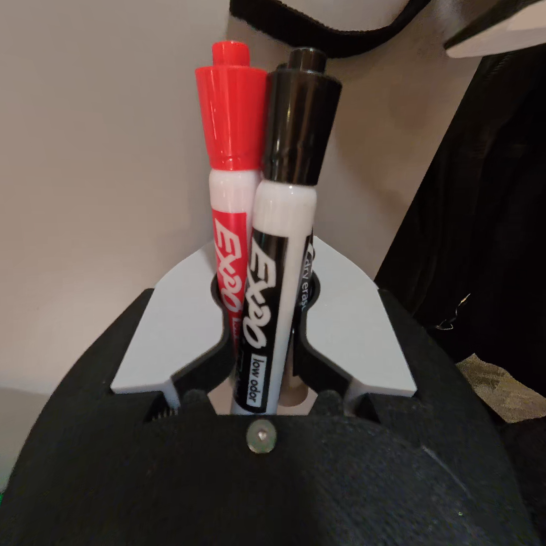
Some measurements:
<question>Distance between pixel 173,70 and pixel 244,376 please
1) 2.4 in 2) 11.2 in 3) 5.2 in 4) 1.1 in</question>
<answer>3)</answer>
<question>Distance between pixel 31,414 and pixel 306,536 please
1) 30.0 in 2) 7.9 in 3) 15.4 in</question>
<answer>2)</answer>
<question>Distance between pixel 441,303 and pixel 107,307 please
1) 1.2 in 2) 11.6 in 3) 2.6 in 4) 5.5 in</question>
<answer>2)</answer>
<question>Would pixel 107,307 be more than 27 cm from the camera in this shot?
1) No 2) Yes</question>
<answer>1)</answer>
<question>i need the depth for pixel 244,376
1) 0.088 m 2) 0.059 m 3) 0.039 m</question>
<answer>1)</answer>
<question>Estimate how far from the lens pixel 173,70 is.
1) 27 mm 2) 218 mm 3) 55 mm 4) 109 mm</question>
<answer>4)</answer>
